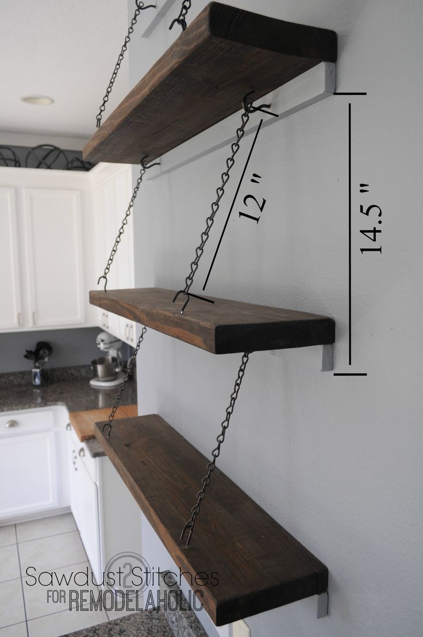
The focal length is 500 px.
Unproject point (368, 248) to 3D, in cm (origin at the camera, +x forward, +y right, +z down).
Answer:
(65, 21, -9)

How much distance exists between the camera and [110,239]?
3.05 m

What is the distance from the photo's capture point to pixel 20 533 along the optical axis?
319 cm

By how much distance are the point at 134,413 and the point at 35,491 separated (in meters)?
0.98

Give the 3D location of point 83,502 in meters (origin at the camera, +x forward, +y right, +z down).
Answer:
(2.85, -0.74, 1.06)

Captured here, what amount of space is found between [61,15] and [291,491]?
1884 mm

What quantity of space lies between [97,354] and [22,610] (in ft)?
6.05

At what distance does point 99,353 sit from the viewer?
12.9 ft

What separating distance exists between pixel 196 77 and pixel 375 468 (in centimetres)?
61

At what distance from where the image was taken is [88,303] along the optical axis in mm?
3473

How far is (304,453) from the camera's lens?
0.81 m

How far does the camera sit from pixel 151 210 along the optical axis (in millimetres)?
1504

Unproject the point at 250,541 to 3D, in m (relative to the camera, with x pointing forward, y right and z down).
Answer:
(0.82, 0.06, 0.37)

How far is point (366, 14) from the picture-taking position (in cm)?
64

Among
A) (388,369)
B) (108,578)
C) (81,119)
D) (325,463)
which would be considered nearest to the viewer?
(388,369)

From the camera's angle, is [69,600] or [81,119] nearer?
[69,600]

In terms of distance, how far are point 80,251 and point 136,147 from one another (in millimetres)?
2322

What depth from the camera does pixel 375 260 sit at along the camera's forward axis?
641 mm

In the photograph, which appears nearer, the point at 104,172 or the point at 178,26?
the point at 178,26

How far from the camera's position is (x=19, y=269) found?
3316 millimetres

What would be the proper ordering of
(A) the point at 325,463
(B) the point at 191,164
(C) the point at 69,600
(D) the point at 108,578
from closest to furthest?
(A) the point at 325,463, (B) the point at 191,164, (D) the point at 108,578, (C) the point at 69,600

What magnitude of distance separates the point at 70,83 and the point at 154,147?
5.20 ft
